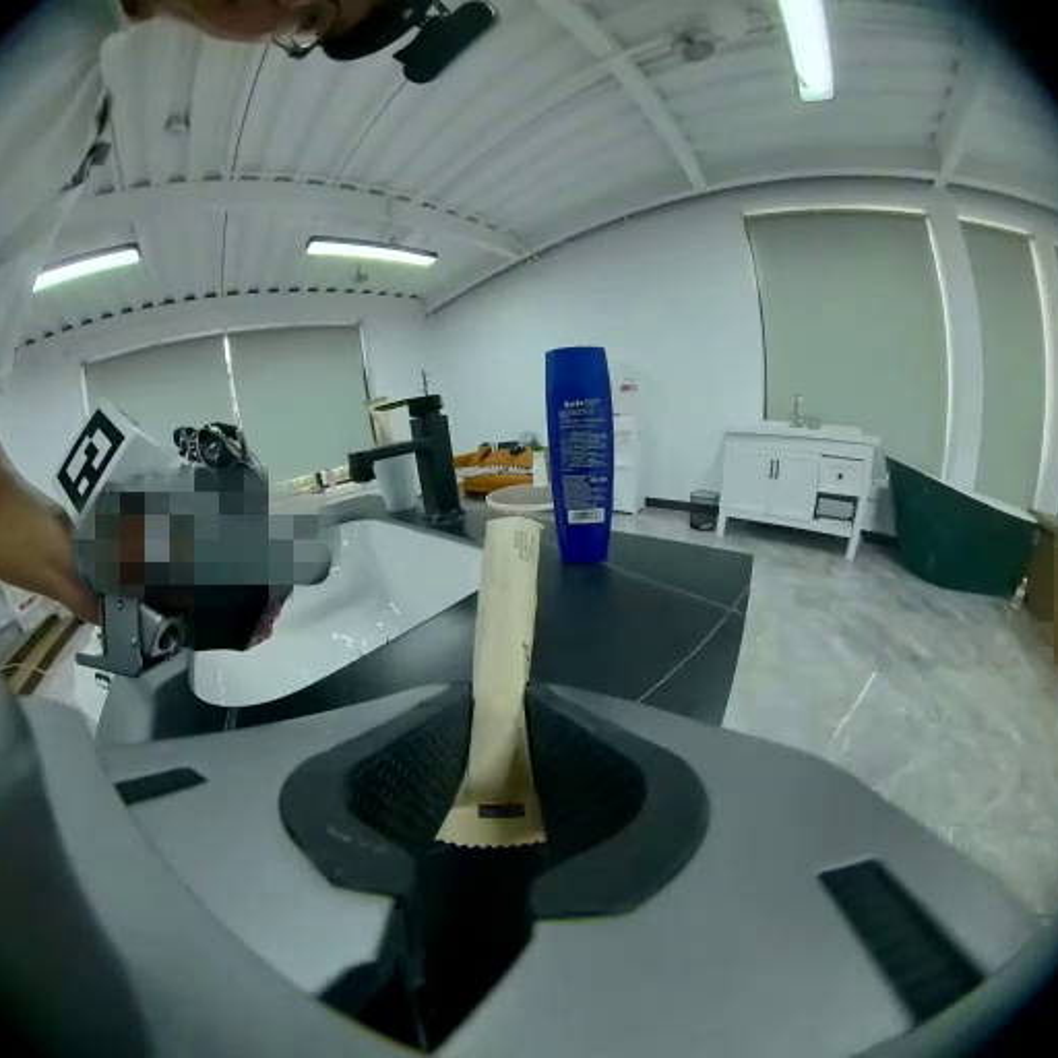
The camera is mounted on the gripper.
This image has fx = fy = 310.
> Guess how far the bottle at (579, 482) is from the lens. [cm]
Roughly 25.4 cm.
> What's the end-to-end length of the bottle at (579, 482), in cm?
18.3 cm, roughly.
